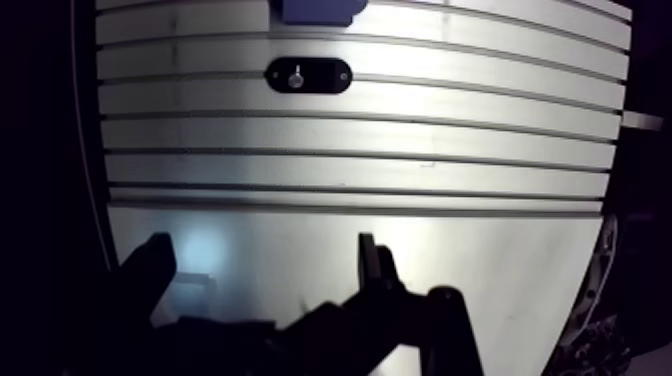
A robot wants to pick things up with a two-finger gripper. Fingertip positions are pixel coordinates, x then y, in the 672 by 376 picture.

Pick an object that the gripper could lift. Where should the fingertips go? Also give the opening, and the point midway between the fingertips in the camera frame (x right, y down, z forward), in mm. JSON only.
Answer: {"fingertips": [[309, 49], [309, 100]], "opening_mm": 63, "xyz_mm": [-28, -151, 453]}

